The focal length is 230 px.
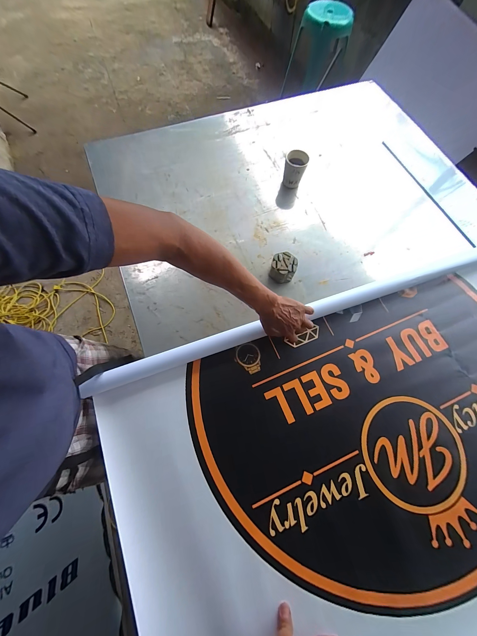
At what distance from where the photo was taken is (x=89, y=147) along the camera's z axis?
2.476 ft

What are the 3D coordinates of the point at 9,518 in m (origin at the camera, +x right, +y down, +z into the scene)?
(-0.253, 0.222, 0.250)

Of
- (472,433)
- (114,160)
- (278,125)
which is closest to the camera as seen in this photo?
(472,433)

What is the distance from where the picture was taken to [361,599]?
0.432 metres

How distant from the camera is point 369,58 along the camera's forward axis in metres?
1.652

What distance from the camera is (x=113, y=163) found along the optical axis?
75.3cm

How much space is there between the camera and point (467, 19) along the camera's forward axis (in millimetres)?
1138

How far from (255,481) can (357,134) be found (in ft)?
4.063

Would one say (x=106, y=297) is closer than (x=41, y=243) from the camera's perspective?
No

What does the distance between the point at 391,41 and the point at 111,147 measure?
183.8 cm

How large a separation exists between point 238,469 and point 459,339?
670mm

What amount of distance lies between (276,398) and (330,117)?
3.574ft

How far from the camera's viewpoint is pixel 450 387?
572mm

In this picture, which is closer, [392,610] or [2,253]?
[2,253]

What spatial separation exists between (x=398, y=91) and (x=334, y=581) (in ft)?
7.766

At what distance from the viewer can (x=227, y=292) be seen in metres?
0.644

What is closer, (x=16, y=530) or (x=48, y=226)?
(x=48, y=226)

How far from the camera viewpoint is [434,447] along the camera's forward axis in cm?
52.4

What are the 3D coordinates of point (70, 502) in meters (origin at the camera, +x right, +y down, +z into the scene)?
(-0.694, 0.762, 0.937)

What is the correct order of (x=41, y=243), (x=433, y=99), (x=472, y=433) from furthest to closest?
(x=433, y=99), (x=472, y=433), (x=41, y=243)

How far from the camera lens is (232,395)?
56.0cm

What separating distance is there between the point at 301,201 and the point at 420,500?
2.822 feet

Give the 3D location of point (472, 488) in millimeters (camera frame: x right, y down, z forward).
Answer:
(518, 378, 502)
